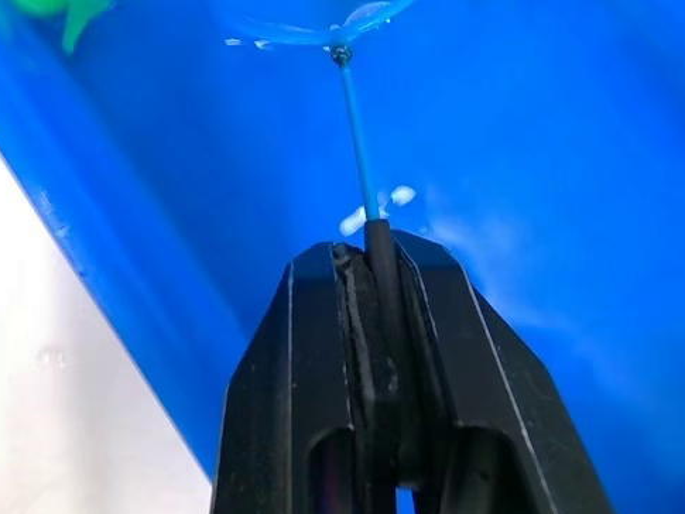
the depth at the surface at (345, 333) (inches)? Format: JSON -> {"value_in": 2.7}
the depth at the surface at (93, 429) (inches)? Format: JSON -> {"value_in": 5.8}
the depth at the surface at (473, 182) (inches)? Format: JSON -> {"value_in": 6.3}
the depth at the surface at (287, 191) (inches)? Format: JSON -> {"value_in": 6.0}
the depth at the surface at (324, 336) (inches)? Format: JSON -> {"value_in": 2.6}
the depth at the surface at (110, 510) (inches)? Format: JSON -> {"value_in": 5.7}
